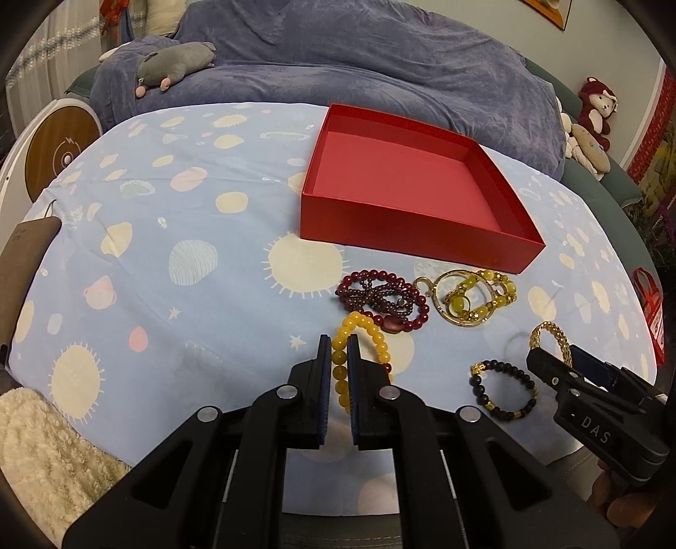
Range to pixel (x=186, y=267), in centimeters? The camera is 18.7 centimeters from pixel (x=186, y=267).
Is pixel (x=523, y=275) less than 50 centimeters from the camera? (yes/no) Yes
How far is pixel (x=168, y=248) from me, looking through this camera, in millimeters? The depth is 194 millimeters.
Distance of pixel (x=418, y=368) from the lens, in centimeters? Looks like 16.8 centimeters.
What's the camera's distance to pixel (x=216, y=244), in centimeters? 20.6 centimeters or so.
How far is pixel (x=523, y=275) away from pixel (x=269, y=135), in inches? It comes to 15.3 inches.
